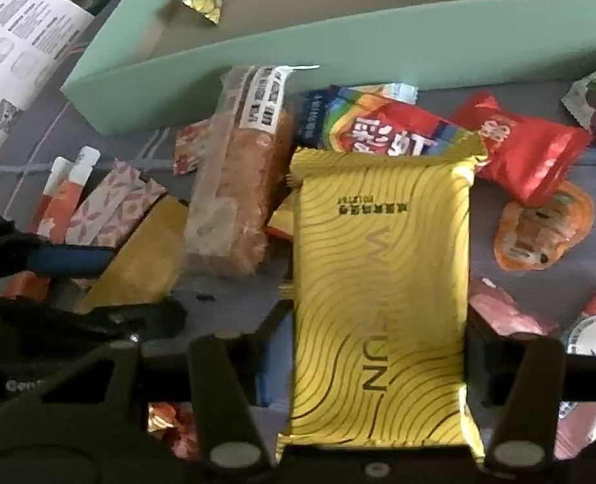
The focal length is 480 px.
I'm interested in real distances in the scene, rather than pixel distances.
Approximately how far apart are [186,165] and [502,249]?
0.636 ft

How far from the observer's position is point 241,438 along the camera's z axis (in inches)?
2.50

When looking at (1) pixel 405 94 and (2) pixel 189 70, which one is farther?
(2) pixel 189 70

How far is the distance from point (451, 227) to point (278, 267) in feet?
0.39

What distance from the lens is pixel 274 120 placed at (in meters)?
0.23

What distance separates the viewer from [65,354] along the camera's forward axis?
0.15m

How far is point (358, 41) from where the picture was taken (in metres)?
0.23

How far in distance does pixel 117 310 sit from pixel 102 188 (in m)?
0.14

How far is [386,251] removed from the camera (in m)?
0.13

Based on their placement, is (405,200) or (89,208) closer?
(405,200)

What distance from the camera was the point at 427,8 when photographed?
0.673ft

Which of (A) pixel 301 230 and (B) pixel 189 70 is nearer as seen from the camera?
(A) pixel 301 230

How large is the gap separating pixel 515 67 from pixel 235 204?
16.1 cm

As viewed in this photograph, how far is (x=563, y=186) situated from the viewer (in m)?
0.18

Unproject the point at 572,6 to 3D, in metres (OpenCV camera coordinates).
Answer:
(0.127, -0.110, 0.180)

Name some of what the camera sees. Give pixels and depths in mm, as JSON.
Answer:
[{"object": "gold pack", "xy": [382, 288], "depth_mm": 131}, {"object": "mint box", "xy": [421, 35], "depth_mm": 221}]

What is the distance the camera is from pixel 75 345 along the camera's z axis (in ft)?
0.52

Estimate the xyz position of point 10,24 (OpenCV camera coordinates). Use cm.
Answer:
(-44.0, -30.0, 56.7)
